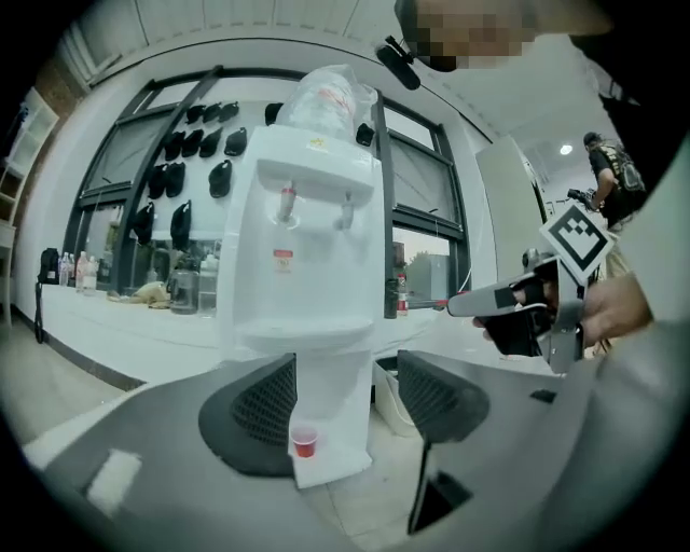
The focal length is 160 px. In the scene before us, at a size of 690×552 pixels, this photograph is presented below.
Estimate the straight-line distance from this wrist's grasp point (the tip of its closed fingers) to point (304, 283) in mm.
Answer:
200

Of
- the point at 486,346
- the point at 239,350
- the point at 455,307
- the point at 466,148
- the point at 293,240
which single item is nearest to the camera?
the point at 455,307

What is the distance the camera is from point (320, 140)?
0.281 metres

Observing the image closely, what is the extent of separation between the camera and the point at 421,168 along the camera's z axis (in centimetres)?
123.7

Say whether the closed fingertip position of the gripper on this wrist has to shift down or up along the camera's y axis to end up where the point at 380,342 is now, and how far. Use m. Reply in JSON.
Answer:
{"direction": "down", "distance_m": 0.084}

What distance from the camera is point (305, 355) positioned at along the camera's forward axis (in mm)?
247

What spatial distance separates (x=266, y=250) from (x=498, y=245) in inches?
62.74

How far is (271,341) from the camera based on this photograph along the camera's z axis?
0.714ft

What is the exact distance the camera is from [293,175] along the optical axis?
27.5cm

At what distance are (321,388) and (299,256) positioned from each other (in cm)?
27.3

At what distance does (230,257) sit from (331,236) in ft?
0.606

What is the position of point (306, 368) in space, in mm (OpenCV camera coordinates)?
(-79, 181, 285)

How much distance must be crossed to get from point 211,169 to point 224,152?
0.483 ft

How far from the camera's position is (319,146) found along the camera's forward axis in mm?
279

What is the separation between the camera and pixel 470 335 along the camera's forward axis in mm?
473

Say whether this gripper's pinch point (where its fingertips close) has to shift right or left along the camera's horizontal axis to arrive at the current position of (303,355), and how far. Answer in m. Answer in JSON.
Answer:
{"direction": "left", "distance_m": 0.080}

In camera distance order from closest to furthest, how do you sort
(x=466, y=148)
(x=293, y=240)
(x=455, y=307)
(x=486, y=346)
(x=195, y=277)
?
(x=455, y=307) < (x=293, y=240) < (x=486, y=346) < (x=195, y=277) < (x=466, y=148)

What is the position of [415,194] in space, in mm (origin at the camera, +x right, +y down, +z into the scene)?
(550, -648, 1181)

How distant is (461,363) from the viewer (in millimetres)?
61

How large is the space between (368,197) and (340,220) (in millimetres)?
87

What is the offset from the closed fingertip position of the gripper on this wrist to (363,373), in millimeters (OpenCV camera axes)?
(29, 171, 226)

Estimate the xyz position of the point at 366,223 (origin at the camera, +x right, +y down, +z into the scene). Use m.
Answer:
(0.041, -0.112, 0.345)

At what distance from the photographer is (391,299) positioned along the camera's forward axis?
76.8cm

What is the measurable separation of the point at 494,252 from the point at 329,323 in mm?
1483

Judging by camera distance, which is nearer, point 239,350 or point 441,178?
point 239,350

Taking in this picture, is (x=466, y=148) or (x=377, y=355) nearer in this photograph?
(x=377, y=355)
